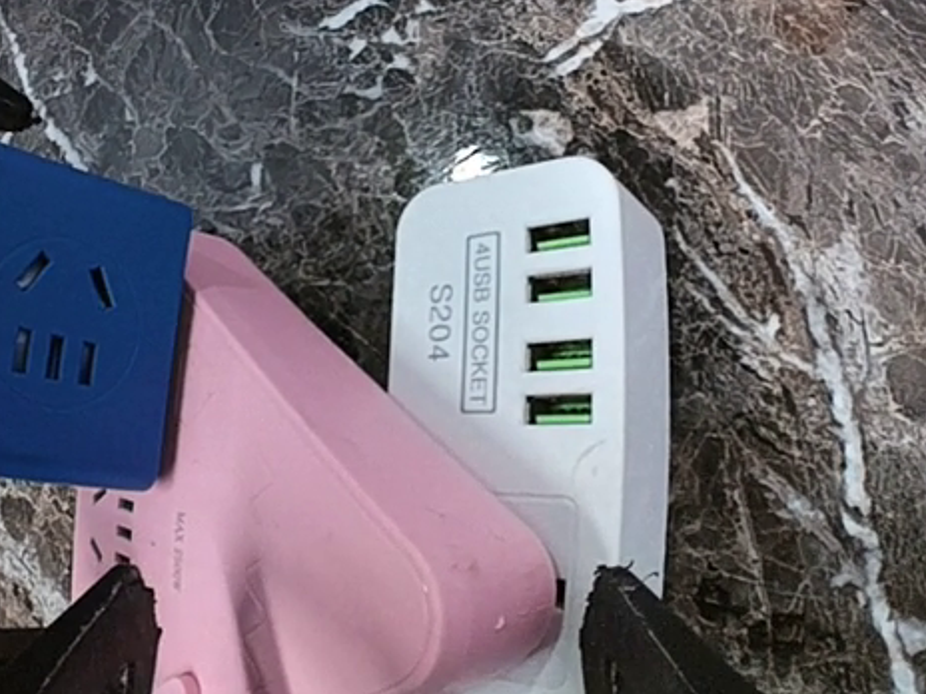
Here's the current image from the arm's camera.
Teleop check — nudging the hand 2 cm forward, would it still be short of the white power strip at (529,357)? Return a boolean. True
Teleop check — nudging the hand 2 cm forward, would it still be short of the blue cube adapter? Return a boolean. True
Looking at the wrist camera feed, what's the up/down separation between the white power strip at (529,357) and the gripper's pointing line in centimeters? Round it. up by 2
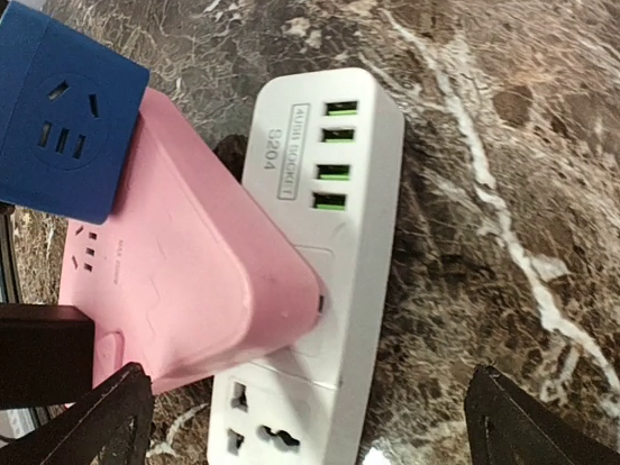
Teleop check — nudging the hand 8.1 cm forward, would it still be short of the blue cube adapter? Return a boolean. False
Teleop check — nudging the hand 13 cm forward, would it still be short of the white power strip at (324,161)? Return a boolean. False
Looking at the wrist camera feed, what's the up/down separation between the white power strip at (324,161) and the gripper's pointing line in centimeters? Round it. up by 4
